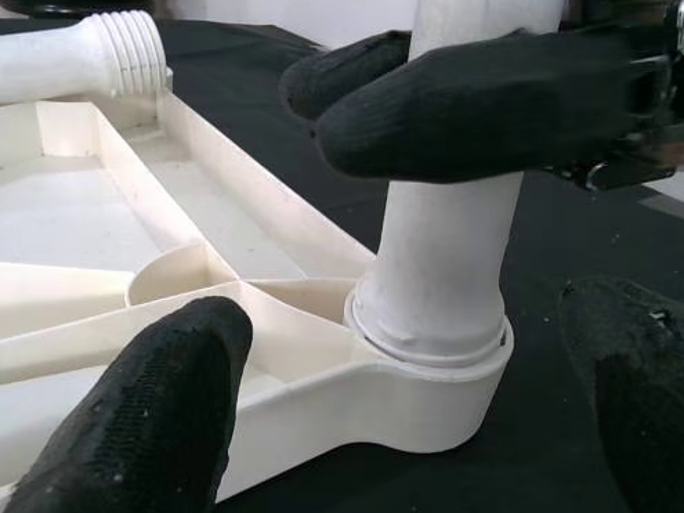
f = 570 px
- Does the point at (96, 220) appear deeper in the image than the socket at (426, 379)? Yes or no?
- Yes.
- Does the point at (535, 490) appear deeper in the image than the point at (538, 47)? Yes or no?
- Yes.
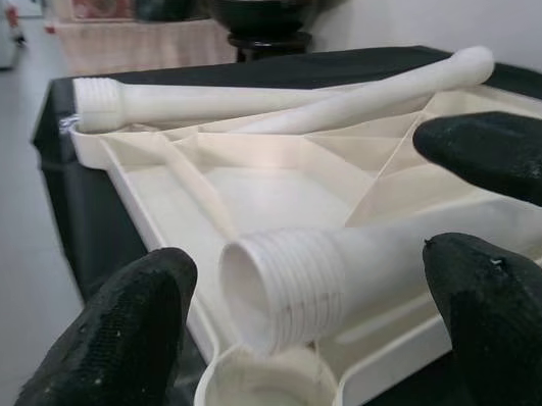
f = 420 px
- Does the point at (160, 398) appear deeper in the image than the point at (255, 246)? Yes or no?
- No.
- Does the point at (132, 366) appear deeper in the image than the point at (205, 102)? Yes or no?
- No.
